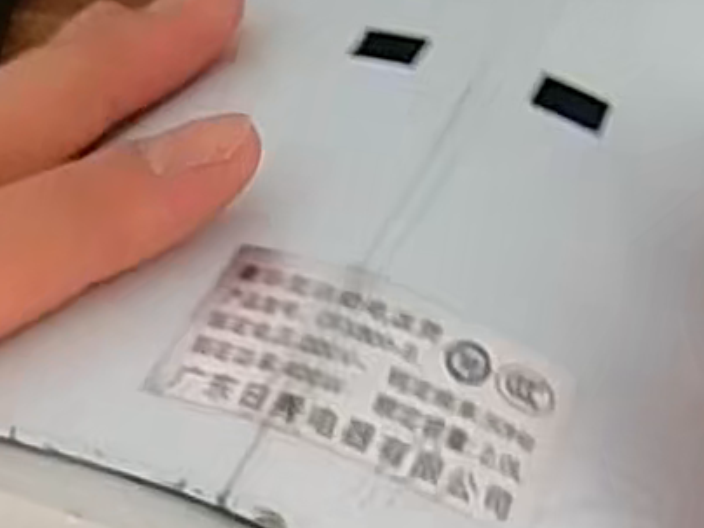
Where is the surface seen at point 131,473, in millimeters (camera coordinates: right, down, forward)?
(-25, 23, 140)

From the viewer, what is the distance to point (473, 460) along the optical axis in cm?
14.1

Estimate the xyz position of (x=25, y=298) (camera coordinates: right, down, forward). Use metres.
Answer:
(-0.041, 0.004, 0.156)

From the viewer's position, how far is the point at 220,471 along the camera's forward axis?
5.42 inches

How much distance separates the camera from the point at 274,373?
0.145 meters

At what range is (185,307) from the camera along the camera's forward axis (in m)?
0.155

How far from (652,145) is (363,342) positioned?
58 mm

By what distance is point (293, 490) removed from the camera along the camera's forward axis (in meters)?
0.136

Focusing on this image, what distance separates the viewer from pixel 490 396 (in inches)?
5.76

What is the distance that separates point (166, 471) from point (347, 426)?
0.068 ft

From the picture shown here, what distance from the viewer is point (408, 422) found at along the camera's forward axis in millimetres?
142

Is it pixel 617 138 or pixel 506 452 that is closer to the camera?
pixel 506 452

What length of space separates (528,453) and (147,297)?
0.053 metres

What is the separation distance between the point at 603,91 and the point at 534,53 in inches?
0.51

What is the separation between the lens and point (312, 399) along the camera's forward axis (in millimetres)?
143

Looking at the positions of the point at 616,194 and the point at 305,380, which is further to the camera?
the point at 616,194

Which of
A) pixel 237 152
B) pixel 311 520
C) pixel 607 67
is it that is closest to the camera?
pixel 311 520

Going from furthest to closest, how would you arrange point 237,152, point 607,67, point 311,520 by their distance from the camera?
point 607,67 → point 237,152 → point 311,520

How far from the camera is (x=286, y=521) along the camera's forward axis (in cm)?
13.4

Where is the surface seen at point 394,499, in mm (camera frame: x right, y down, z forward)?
(5, 26, 137)

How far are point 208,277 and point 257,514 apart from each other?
0.036 m

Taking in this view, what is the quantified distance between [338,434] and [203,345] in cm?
2.2

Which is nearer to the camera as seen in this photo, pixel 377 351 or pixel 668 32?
pixel 377 351
